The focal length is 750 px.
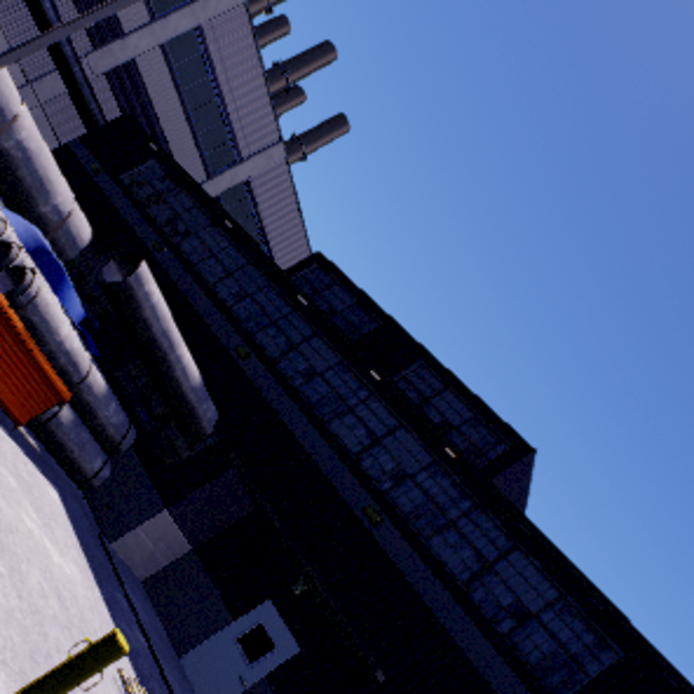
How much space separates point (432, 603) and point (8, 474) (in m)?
8.36

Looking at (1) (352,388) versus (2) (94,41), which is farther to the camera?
(2) (94,41)

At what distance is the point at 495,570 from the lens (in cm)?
1518

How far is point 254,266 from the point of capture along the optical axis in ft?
73.6

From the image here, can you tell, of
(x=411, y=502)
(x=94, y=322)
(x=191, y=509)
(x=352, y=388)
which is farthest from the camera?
(x=94, y=322)

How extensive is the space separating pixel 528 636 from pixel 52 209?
52.3ft

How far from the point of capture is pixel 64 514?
45.7 feet

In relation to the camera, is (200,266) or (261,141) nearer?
(200,266)

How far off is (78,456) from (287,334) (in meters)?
6.54

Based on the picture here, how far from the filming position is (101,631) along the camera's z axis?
1134 centimetres

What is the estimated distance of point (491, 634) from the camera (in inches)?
560

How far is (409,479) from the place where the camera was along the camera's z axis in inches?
664

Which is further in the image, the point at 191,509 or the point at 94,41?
the point at 94,41

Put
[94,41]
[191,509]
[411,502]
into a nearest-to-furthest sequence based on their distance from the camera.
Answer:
[411,502] < [191,509] < [94,41]

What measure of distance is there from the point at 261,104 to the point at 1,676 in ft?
111

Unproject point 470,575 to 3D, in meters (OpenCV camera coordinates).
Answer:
(2.39, 4.61, 15.19)

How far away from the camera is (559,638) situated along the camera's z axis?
557 inches

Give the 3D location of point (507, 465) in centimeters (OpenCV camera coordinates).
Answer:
(409, 314, 2003)

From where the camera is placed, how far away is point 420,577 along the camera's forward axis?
49.7 feet

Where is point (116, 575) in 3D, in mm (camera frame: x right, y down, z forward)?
(-5012, 4950, 15566)

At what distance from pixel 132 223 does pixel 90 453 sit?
10.4m

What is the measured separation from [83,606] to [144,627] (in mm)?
4039

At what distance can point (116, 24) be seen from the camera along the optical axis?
100ft
